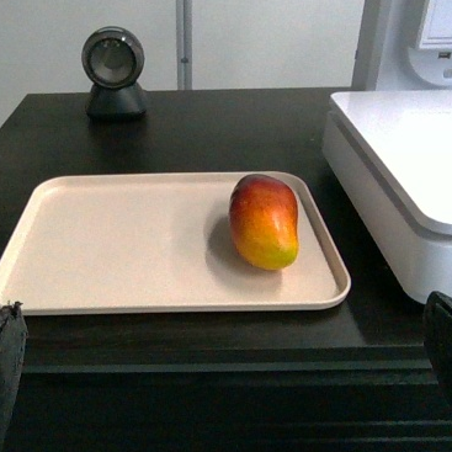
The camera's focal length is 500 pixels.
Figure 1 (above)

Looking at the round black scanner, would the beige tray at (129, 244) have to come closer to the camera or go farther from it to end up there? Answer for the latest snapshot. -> Farther
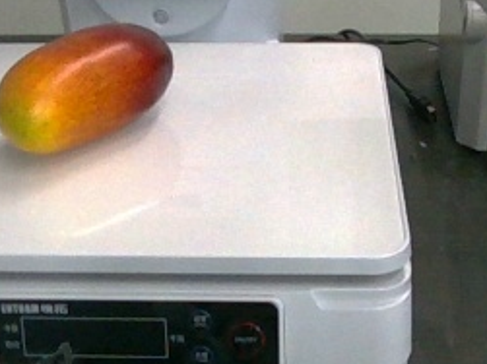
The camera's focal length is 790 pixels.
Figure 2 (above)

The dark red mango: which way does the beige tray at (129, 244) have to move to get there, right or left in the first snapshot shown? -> Right
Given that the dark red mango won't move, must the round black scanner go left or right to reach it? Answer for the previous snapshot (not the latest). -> Right
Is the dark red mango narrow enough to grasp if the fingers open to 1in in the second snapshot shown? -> No
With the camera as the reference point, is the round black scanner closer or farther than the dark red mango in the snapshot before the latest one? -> Farther
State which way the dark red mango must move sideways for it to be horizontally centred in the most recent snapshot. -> Right
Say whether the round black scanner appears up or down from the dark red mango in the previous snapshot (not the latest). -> Up
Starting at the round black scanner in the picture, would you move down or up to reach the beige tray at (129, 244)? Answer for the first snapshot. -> Down
